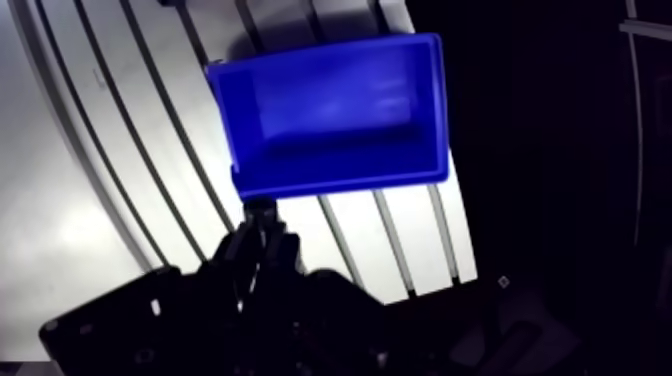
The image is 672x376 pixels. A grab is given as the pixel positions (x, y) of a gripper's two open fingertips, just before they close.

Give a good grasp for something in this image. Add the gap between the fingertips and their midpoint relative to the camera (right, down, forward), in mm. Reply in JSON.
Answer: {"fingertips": [[329, 140], [339, 199]], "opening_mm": 50, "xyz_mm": [2, -21, 297]}

